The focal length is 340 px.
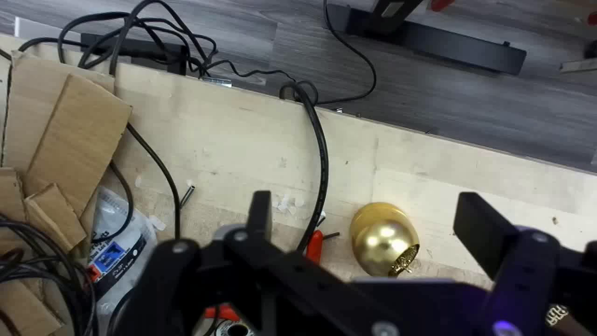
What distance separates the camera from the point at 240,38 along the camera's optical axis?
4.028 ft

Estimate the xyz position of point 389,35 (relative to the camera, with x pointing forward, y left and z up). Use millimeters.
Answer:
(1167, -304, 455)

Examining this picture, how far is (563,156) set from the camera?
49.71 inches

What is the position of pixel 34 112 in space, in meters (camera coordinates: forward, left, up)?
(0.351, 0.272, 0.058)

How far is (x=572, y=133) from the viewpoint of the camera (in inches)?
48.94

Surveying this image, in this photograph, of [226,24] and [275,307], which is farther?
[226,24]

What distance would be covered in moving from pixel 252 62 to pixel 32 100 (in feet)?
3.124

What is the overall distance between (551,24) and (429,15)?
0.412m

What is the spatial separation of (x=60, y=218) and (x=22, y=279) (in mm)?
89

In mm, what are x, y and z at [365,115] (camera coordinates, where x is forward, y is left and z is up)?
(1266, -242, 195)

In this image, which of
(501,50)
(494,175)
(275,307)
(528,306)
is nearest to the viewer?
(528,306)

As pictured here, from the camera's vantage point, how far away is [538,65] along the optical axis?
3.940 ft

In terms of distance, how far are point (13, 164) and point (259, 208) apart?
1.202 ft

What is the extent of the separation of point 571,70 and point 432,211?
1.199m

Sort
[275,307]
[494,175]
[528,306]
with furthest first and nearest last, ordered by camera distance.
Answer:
[494,175]
[275,307]
[528,306]

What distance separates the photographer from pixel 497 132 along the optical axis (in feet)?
4.127

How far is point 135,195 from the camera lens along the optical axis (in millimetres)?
402

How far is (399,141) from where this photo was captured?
0.366 meters

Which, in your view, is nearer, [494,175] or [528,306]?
[528,306]

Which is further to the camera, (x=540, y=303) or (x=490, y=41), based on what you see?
(x=490, y=41)

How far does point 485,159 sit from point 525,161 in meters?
0.040

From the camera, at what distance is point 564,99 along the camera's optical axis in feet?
4.004

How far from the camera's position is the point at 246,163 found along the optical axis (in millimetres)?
384
